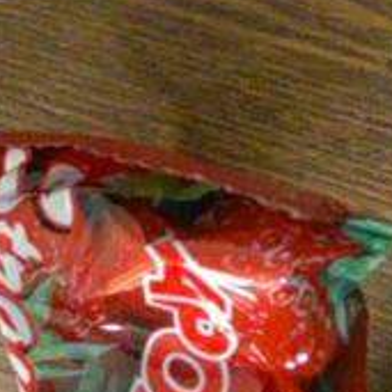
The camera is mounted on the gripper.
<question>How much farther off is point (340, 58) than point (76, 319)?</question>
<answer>0.028 metres</answer>
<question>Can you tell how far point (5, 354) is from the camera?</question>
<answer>0.112 metres</answer>
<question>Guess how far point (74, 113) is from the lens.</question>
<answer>0.106 metres</answer>
